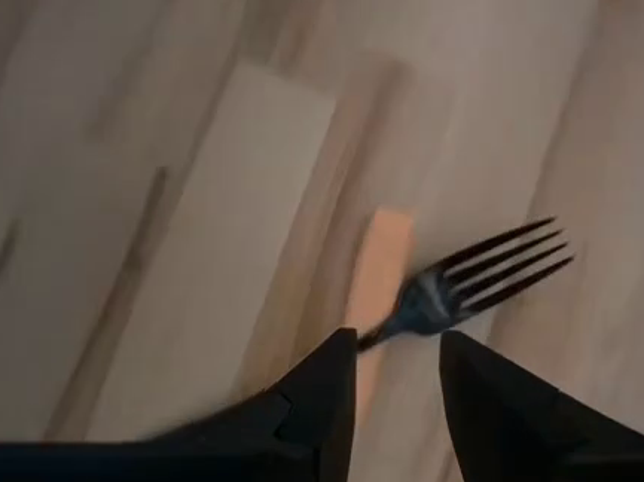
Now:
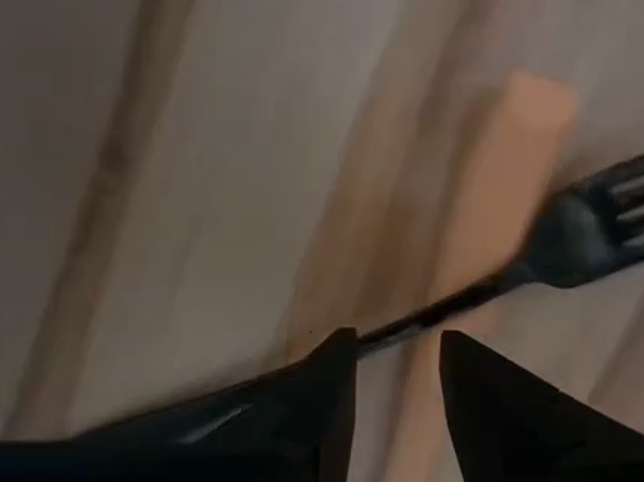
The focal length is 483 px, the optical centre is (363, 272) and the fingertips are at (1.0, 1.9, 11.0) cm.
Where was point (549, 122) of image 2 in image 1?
[402, 232]
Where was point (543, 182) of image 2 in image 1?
[402, 269]
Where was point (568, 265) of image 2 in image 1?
[426, 319]
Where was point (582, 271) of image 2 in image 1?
[435, 323]
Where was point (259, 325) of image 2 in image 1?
[226, 367]
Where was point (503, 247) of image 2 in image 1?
[382, 311]
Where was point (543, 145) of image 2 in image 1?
[399, 247]
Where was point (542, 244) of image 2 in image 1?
[407, 306]
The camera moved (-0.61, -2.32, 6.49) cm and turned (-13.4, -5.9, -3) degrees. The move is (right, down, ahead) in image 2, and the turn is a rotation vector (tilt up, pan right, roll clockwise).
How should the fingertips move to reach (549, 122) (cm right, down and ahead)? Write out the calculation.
Match in image 1: (402, 232)
Lens distortion: small
Without the rotation = (402, 232) rotated by (13.4, 5.9, 3) degrees = (461, 116)
Disparity in x = 461 - 549 = -88 px
Pixels from centre = 461 - 363 = 98 px
Depth = (focal length × move right - pixels from centre × move ahead) / disparity = (483 × (-0.61) - 98 × 6.49) / (-88) = (-294.63 - 636.02) / (-88) = -930.65 / (-88) = 10.6 cm
Right of the camera = (x - centre x) × depth / focal length = (549 - 363) × 10.6 / 483 = 4.1 cm
Down from the camera = (y - centre y) × depth / focal length = (122 - 272) × 10.6 / 483 = -3.3 cm
Offset = (right, down, depth) - fingertips = (4.1, -3.3, 10.6) - (1.0, 1.9, 11.0) = (3.1, -5.2, -0.4) cm
Between the fingers? no
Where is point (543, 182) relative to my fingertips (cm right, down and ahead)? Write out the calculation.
Match in image 1: (402, 269)
Lens distortion: small
Without the rotation = (402, 269) rotated by (13.4, 5.9, 3) degrees = (458, 156)
Disparity in x = 458 - 543 = -85 px
Pixels from centre = 458 - 363 = 95 px
Depth = (focal length × move right - pixels from centre × move ahead) / disparity = (483 × (-0.61) - 95 × 6.49) / (-85) = (-294.63 - 616.55) / (-85) = -911.18 / (-85) = 10.7 cm
Right of the camera = (x - centre x) × depth / focal length = (543 - 363) × 10.7 / 483 = 4.0 cm
Down from the camera = (y - centre y) × depth / focal length = (182 - 272) × 10.7 / 483 = -2.0 cm
Offset = (right, down, depth) - fingertips = (4.0, -2.0, 10.7) - (1.0, 1.9, 11.0) = (3.0, -3.9, -0.3) cm
Between the fingers? no
